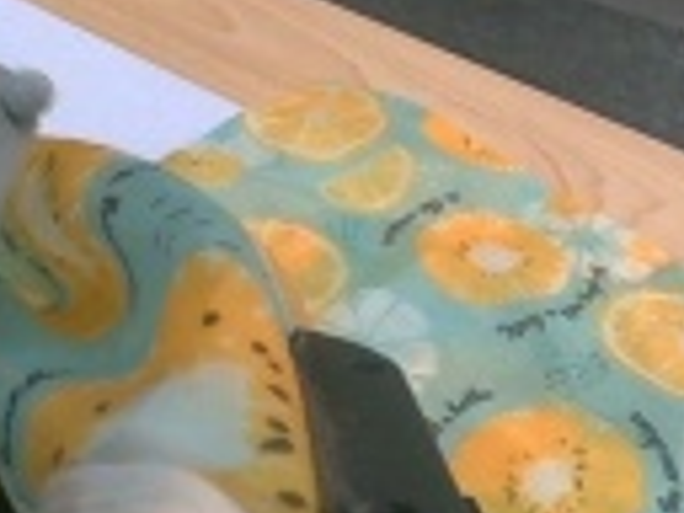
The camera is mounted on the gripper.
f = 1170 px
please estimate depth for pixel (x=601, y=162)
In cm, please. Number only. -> 44.0
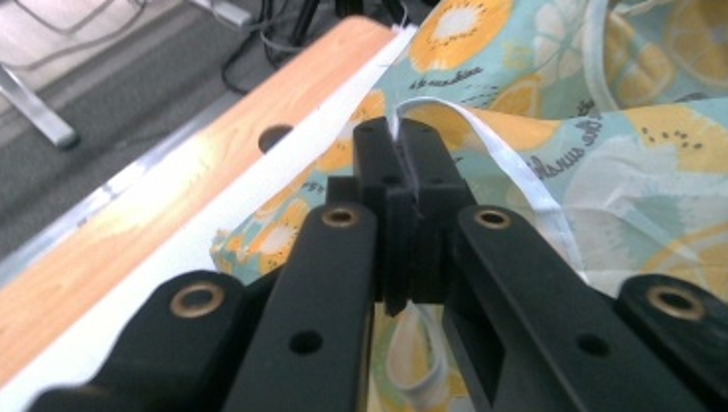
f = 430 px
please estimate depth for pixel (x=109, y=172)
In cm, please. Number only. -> 125.0
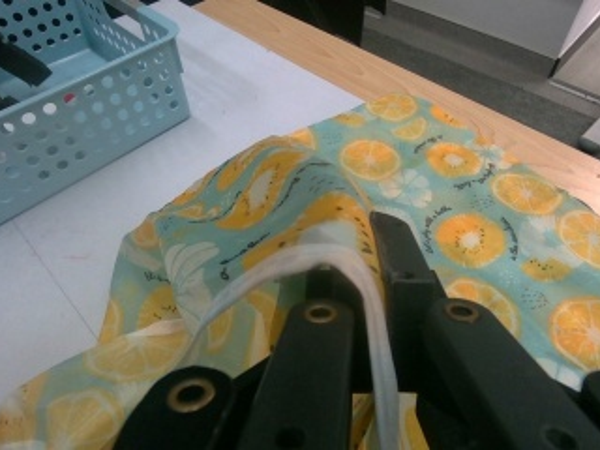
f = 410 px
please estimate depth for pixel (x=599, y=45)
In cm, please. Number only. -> 152.4
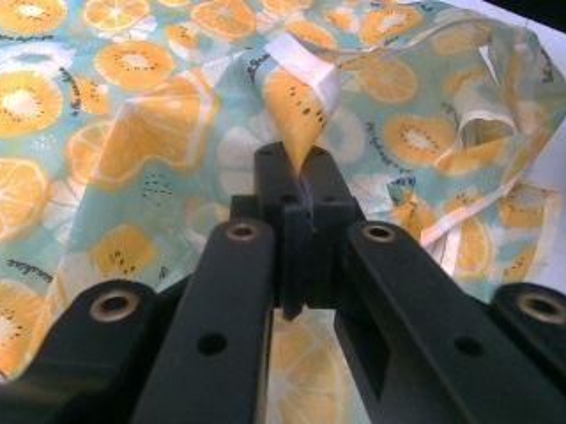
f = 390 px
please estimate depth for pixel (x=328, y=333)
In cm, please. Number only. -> 17.4
